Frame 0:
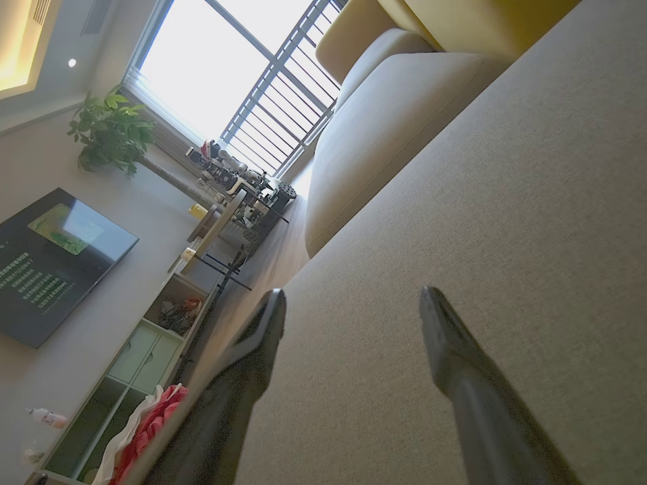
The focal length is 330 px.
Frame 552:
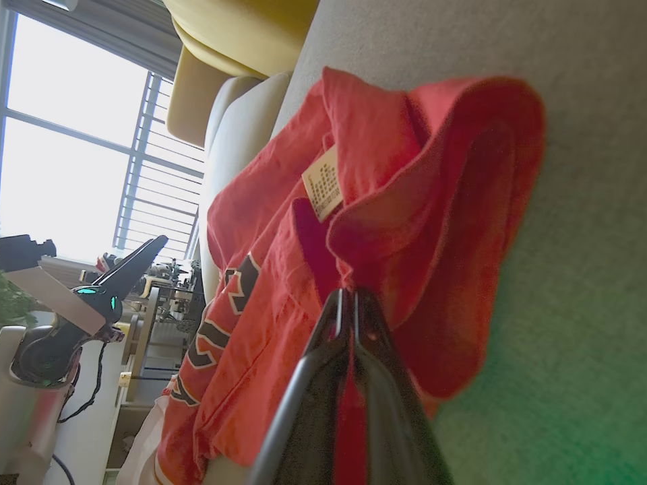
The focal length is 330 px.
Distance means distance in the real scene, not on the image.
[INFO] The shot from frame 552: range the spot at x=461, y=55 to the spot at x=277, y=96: 58 cm.
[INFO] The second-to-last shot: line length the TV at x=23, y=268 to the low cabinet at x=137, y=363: 108 cm.
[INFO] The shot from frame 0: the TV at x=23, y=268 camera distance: 235 cm.
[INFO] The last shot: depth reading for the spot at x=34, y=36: 306 cm.
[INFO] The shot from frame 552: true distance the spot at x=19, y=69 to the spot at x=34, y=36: 34 cm.
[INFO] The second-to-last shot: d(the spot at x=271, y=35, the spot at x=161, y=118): 153 cm.
